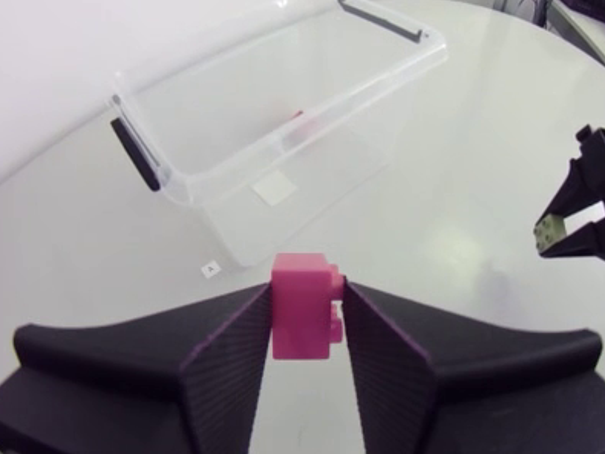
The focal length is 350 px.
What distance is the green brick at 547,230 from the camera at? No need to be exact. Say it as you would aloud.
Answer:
two hundred seventy-seven millimetres
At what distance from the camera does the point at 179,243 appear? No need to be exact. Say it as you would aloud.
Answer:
three hundred seventy-five millimetres
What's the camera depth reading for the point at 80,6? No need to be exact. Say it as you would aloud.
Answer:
three hundred sixty millimetres
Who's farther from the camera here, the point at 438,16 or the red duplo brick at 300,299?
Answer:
the point at 438,16
